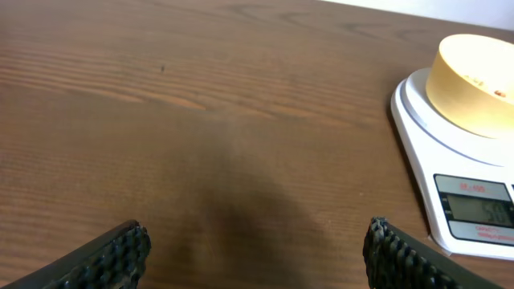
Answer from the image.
What horizontal-and-vertical displacement aligns the gripper with the pale yellow bowl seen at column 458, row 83? Reply in plain English.
Shift 170 millimetres to the right and 23 millimetres up.
how much further forward from fingertips to the white scale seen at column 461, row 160
Reply in plain English.
Roughly 135 millimetres.
Gripper needs to go left or right to reach the display seen at column 471, row 209? Reply in plain English.
It's right for the display seen at column 471, row 209.
How far left or right of the fingertips is the white scale? Reply in plain English.
Maybe 185 millimetres to the right.
What advance is still needed to bring the fingertips level with the pale yellow bowl? Reply in plain English.
Around 151 millimetres to go.
What's the z-distance of the display seen at column 471, row 209 from the camera? Reply in plain English.
The display seen at column 471, row 209 sits about 209 millimetres away.
